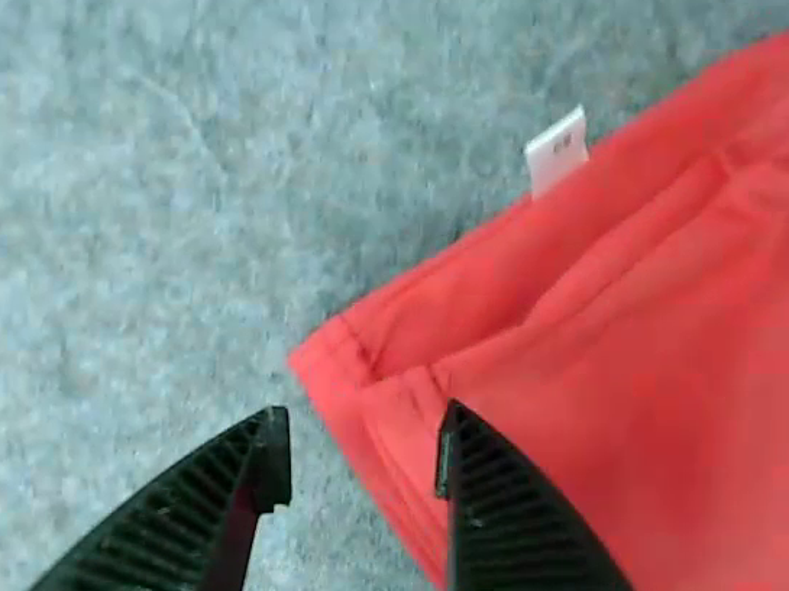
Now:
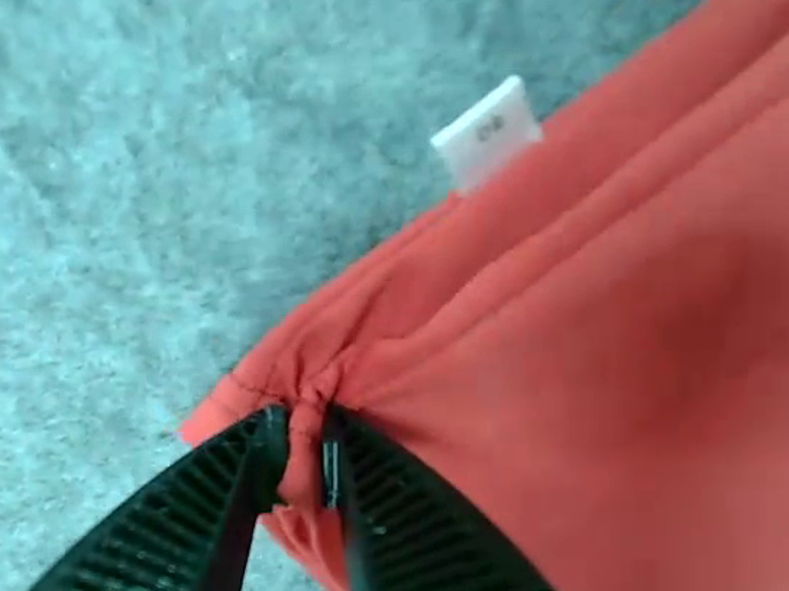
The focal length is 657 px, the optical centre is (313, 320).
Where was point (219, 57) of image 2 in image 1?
[364, 85]
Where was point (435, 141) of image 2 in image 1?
[507, 159]
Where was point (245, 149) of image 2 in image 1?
[372, 153]
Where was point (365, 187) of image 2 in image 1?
[456, 188]
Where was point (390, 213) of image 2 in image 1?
[472, 209]
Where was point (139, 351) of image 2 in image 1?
[268, 302]
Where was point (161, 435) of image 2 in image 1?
[272, 375]
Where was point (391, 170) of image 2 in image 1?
[475, 177]
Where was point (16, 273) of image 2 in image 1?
[187, 230]
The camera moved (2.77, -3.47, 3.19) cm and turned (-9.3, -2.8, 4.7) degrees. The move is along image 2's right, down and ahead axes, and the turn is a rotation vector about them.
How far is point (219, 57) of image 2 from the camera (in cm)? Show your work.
Same point in image 1: (364, 85)
Lens distortion: small
Corrected for the turn = (364, 85) rotated by (9.3, 2.8, -4.7) degrees = (376, -50)
Parallax in x = 376 - 219 = 157 px
Pixels from centre = 376 - 313 = 63 px
Depth = (focal length × move right - pixels from centre × move ahead) / parallax = (657 × 2.77 - 63 × 3.19) / 157 = (1819.89 - 200.97) / 157 = 1618.92 / 157 = 10.3 cm
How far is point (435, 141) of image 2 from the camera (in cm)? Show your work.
Same point in image 1: (507, 159)
Lens distortion: small
Corrected for the turn = (507, 159) rotated by (9.3, 2.8, -4.7) degrees = (535, 18)
Parallax in y = 18 - 141 = -123 px
Pixels from centre = 18 - 320 = -302 px
Depth = (focal length × move down - pixels from centre × move ahead) / parallax = (657 × (-3.47) - (-302) × 3.19) / (-123) = (-2279.79 - (-963.38)) / (-123) = -1316.41 / (-123) = 10.7 cm
